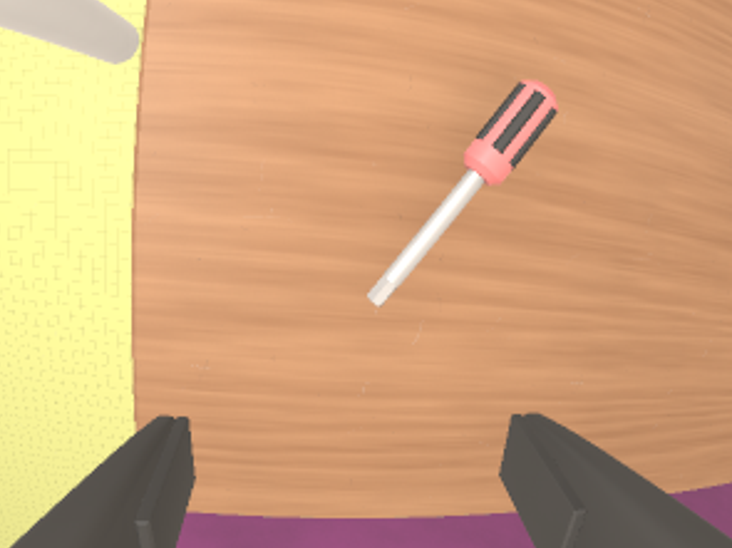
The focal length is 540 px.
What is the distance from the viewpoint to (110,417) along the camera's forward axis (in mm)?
1104

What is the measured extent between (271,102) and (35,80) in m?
0.987

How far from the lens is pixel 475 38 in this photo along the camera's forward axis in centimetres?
18.4

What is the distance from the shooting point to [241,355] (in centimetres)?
20.1

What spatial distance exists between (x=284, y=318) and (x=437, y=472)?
104 millimetres

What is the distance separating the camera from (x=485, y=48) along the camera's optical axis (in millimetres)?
185

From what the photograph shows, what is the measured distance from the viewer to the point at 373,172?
7.51 inches

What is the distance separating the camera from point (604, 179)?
209mm

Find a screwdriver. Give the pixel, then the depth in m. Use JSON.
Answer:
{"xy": [482, 167], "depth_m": 0.181}

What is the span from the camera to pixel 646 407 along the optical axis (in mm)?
249

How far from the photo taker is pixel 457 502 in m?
0.242

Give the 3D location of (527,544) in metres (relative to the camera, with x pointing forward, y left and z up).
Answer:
(0.284, -0.100, -0.158)

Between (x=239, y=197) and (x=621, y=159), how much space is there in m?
0.156

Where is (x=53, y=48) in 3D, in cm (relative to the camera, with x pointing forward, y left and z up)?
(86.9, 59.6, 45.7)

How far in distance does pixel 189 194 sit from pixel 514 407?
0.164 metres
